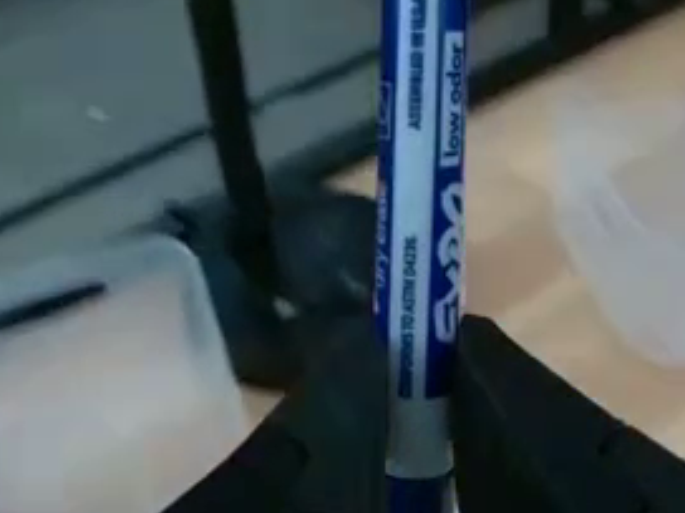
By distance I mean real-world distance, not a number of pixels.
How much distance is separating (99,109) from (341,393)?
6.971 ft

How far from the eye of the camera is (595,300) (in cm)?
43.1

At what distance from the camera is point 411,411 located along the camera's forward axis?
94 millimetres

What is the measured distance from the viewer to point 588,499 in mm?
62

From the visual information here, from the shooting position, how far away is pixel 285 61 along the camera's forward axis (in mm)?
2193

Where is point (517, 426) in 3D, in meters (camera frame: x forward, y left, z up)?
(0.074, -0.015, -0.015)

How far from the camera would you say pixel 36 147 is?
1965mm

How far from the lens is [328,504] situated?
0.060 meters

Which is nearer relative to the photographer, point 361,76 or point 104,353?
point 104,353

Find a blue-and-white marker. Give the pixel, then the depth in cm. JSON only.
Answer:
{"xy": [419, 106], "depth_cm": 9.3}

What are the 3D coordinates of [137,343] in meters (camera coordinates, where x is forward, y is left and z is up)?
(0.423, 0.107, -0.045)

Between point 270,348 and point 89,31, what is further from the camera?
point 89,31

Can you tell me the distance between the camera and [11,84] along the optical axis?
86.29 inches

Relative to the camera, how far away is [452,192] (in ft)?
0.313

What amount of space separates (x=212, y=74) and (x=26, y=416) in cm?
18.9

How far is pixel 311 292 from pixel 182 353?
0.074 meters

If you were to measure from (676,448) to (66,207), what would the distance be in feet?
5.350

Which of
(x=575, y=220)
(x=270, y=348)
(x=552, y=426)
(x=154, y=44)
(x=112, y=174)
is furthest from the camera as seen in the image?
(x=154, y=44)
